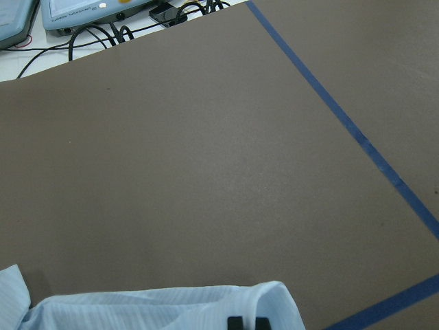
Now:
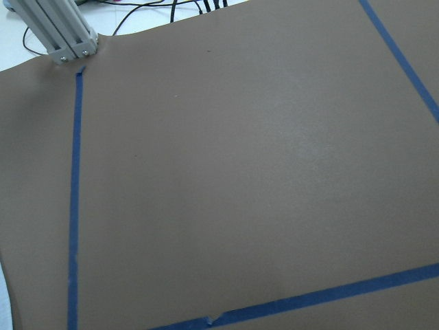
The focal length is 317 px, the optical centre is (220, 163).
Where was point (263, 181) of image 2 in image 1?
[173, 231]
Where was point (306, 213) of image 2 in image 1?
[225, 264]
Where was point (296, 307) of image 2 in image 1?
out of view
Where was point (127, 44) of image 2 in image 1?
[14, 89]
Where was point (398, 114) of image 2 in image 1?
[314, 135]
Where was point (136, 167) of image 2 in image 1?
[17, 235]
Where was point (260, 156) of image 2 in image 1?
[168, 201]
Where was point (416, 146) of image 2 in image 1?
[337, 168]
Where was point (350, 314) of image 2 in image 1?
out of view
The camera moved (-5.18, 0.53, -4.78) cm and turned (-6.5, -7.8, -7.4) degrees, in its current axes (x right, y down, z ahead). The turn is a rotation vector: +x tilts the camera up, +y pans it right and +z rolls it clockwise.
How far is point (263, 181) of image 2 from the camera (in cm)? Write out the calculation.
Same point in image 1: (173, 231)
Lens distortion: small
With the camera's turn undone = (173, 231) rotated by (6.5, 7.8, 7.4) degrees = (211, 190)
Parallax in x = 211 - 263 = -52 px
Pixels from centre = 211 - 220 = -9 px
Depth = (focal length * move right - pixels from centre * move ahead) / parallax = (317 * (-5.18) - (-9) * (-4.78)) / (-52) = (-1642.06 - 43.02) / (-52) = -1685.08 / (-52) = 32.4 cm
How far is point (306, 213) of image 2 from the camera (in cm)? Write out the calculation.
Same point in image 1: (225, 264)
Lens distortion: small
With the camera's turn undone = (225, 264) rotated by (6.5, 7.8, 7.4) degrees = (257, 229)
Parallax in x = 257 - 306 = -49 px
Pixels from centre = 257 - 220 = 37 px
Depth = (focal length * move right - pixels from centre * move ahead) / parallax = (317 * (-5.18) - 37 * (-4.78)) / (-49) = (-1642.06 - (-176.86)) / (-49) = -1465.2 / (-49) = 29.9 cm
